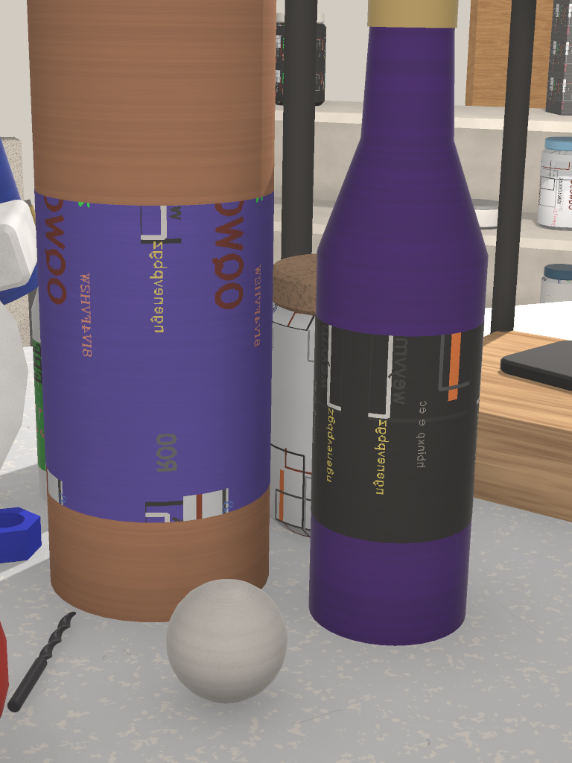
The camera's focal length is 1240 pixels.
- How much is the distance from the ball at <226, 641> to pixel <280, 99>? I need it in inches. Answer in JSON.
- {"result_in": 64.3}
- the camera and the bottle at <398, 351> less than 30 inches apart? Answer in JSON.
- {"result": true}
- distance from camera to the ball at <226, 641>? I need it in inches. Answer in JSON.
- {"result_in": 15.3}
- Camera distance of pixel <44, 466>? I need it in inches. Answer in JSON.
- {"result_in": 22.4}
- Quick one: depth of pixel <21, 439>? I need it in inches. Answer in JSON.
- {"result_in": 25.8}
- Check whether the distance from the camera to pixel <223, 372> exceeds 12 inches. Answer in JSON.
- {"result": true}
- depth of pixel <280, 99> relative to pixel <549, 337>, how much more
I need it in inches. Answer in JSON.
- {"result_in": 44.3}
